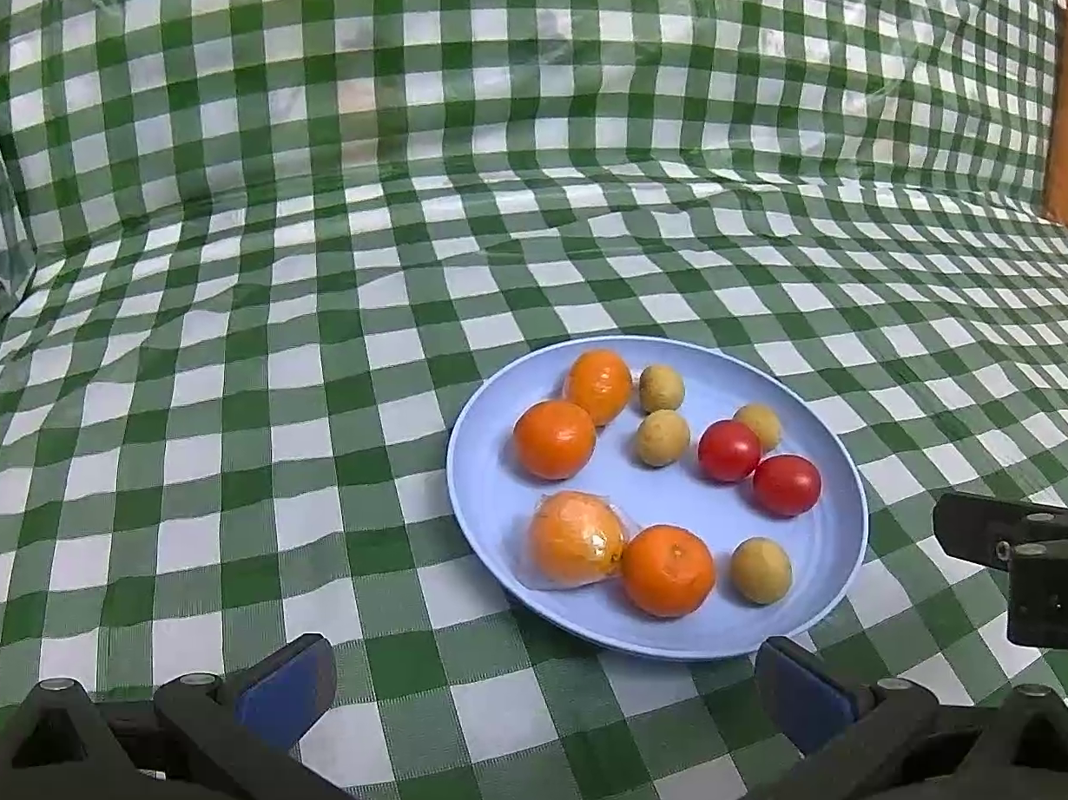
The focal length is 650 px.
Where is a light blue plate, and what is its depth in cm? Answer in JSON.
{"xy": [491, 495], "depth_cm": 30.4}
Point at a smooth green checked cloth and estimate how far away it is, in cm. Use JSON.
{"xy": [294, 170], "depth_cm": 50.4}
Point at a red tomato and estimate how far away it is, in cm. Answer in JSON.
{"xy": [786, 480], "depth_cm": 30.2}
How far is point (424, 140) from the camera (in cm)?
53.3
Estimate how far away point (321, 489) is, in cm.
30.9
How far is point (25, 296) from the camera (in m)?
0.410
